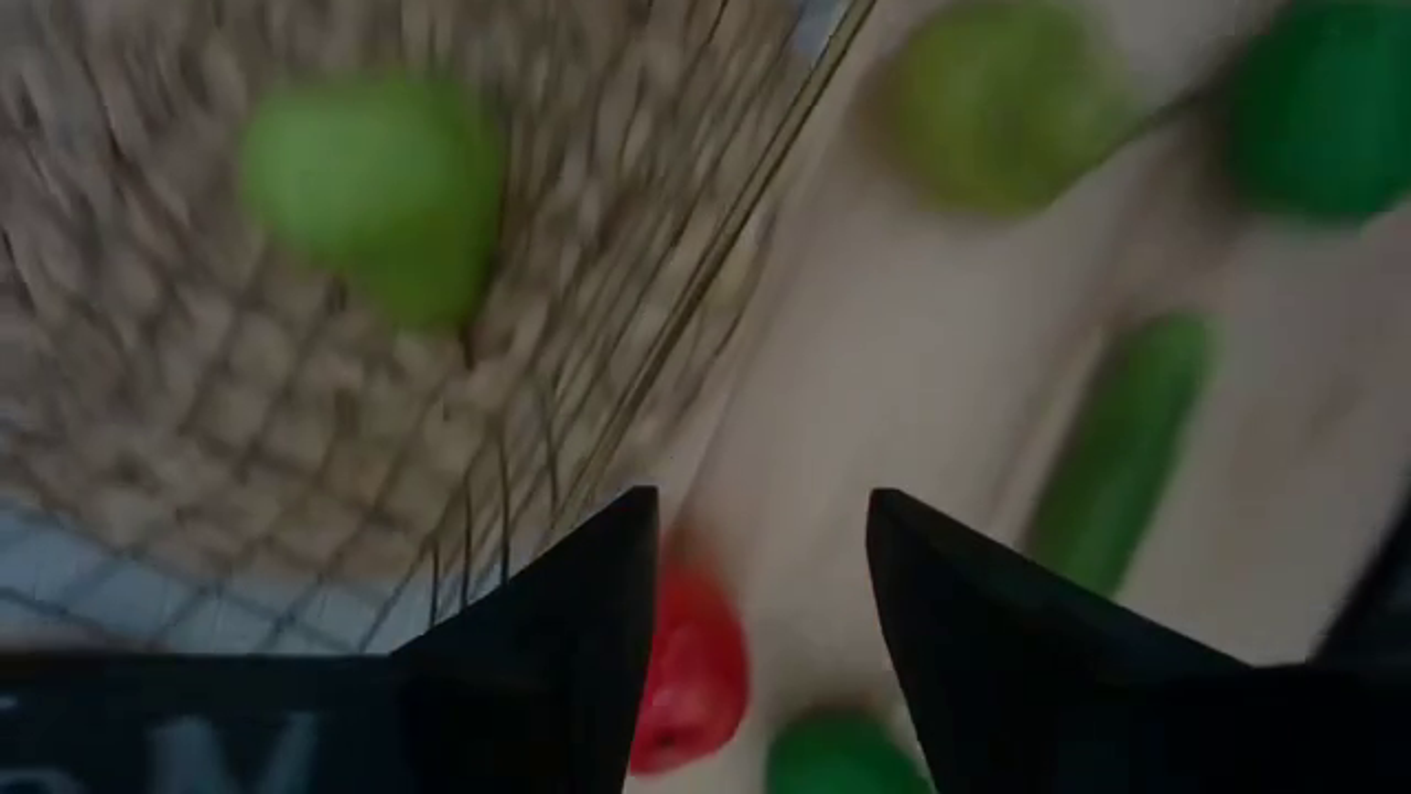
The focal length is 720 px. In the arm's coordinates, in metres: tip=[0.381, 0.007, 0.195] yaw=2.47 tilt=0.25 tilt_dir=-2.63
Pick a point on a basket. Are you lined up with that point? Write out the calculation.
Basket: at (292, 470)
Where the gripper would land: (692, 395)
Gap right in the image: about -0.163 m
Gap up in the image: about -0.028 m
Image right, in the arm's axes = (cos(yaw), sin(yaw)) = (cos(2.47), sin(2.47)) = (-0.783, 0.622)
Image up, in the arm's axes = (-sin(yaw), cos(yaw)) = (-0.622, -0.783)
Move = gap right * image right + gap up * image up = -0.163 * (-0.783, 0.622) + (-0.028) * (-0.622, -0.783) = (0.145, -0.079) m
Target = tip + move = (0.381, 0.007) + (0.145, -0.079) = (0.526, -0.072) m
Distance to move = sqrt(0.145^2 + (-0.079)^2) = 0.165 m
Lined up (within 0.02 m)? 0.165 >= 0.02, so no
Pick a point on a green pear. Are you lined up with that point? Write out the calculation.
Green pear: at (375, 151)
Where the gripper would land: (692, 395)
Gap right in the image: about -0.098 m
Gap up in the image: about 0.082 m
Image right, in the arm's axes = (cos(yaw), sin(yaw)) = (cos(2.47), sin(2.47)) = (-0.783, 0.622)
Image up, in the arm's axes = (-sin(yaw), cos(yaw)) = (-0.622, -0.783)
Move = gap right * image right + gap up * image up = -0.098 * (-0.783, 0.622) + 0.082 * (-0.622, -0.783) = (0.026, -0.125) m
Target = tip + move = (0.381, 0.007) + (0.026, -0.125) = (0.407, -0.118) m
Distance to move = sqrt(0.026^2 + (-0.125)^2) = 0.128 m
Lined up (within 0.02 m)? 0.128 >= 0.02, so no
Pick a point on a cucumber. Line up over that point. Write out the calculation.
Cucumber: at (1118, 455)
Where the gripper would land: (692, 395)
Gap right in the image: about 0.183 m
Gap up in the image: about -0.026 m
Image right, in the arm's axes = (cos(yaw), sin(yaw)) = (cos(2.47), sin(2.47)) = (-0.783, 0.622)
Image up, in the arm's axes = (-sin(yaw), cos(yaw)) = (-0.622, -0.783)
Move = gap right * image right + gap up * image up = 0.183 * (-0.783, 0.622) + (-0.026) * (-0.622, -0.783) = (-0.127, 0.134) m
Target = tip + move = (0.381, 0.007) + (-0.127, 0.134) = (0.254, 0.141) m
Distance to move = sqrt((-0.127)^2 + 0.134^2) = 0.185 m
Lined up before the move (within 0.02 m)? 0.185 >= 0.02, so no
